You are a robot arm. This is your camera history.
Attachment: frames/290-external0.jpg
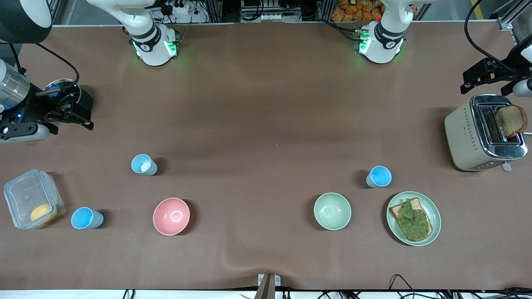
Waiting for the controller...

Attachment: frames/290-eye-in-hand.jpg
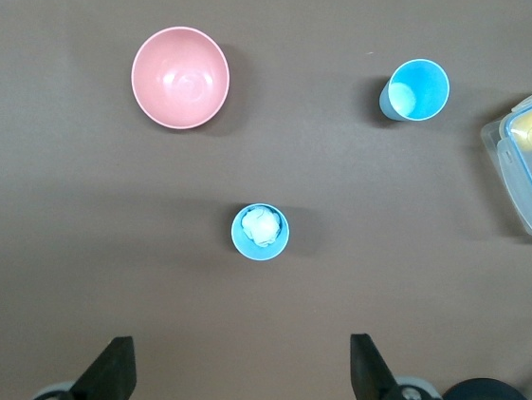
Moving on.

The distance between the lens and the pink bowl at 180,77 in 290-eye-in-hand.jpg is 533 millimeters.
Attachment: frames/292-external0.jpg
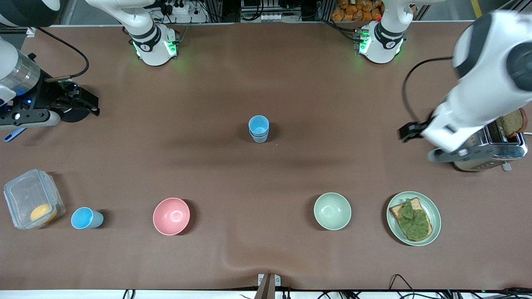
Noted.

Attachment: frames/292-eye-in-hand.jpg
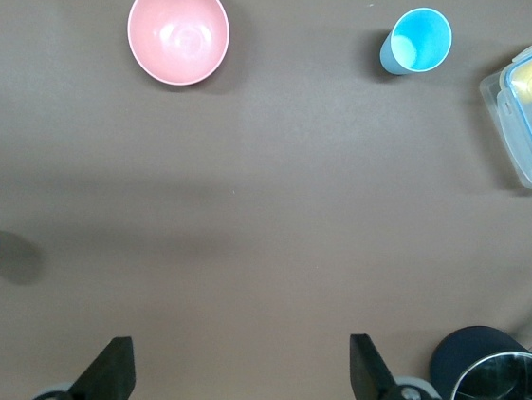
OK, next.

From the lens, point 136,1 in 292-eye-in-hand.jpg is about 477 millimeters away.
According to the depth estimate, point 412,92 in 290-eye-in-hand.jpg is 530 millimeters from the camera.
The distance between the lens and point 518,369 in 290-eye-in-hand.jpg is 569 millimeters.
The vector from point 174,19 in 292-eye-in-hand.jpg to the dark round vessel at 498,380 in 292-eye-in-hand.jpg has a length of 747 millimeters.
